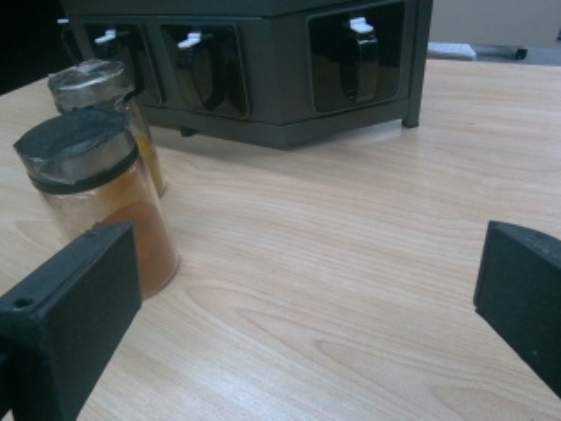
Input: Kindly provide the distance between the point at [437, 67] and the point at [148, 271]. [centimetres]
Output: 51.0
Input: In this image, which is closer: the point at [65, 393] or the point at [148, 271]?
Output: point at [65, 393]
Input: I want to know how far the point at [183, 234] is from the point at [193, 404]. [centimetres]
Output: 14.3
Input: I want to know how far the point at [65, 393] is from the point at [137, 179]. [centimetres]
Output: 17.4
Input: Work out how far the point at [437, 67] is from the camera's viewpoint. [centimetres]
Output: 56.1
